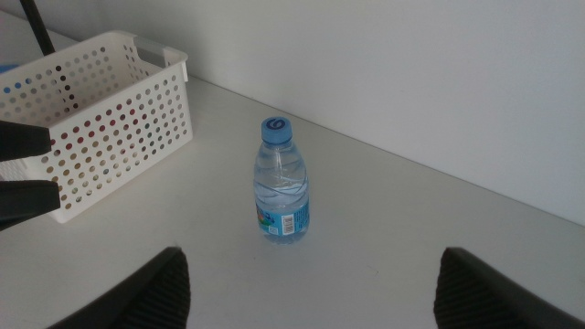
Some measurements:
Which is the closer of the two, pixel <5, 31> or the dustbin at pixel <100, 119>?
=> The dustbin at pixel <100, 119>
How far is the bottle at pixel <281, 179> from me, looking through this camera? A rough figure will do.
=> 44 cm
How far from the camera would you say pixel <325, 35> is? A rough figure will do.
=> 59 cm
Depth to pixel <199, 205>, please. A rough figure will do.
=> 57 cm
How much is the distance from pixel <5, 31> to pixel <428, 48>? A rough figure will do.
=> 96 cm
